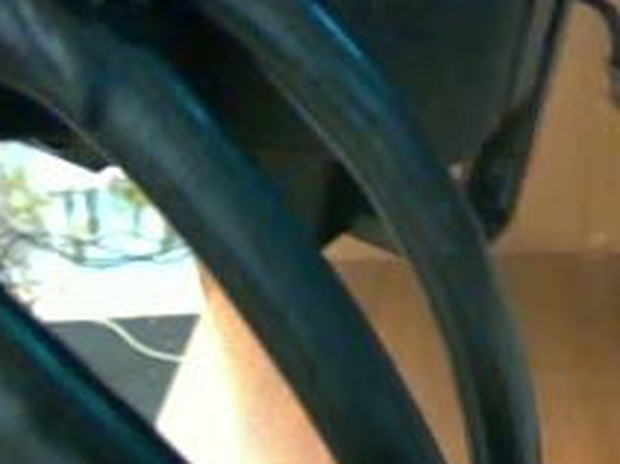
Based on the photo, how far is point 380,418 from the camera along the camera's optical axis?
67mm

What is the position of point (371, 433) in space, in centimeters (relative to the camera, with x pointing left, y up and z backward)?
(-0.4, -1.4, -6.7)

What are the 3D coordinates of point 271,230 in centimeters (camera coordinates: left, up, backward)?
(0.2, 0.0, -6.5)

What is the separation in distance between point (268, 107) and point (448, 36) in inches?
0.70

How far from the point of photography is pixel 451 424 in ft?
2.380

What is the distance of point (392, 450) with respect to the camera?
6.7 centimetres

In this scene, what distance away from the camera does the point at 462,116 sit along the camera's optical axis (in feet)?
0.300

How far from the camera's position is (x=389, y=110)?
0.245ft

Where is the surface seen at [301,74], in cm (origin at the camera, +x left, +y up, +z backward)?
(0.0, 1.1, -7.2)

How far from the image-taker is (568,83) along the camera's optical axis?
90.6cm

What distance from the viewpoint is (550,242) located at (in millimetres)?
982

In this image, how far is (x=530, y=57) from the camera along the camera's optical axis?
3.76 inches

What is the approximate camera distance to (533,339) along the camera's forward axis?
2.718 feet
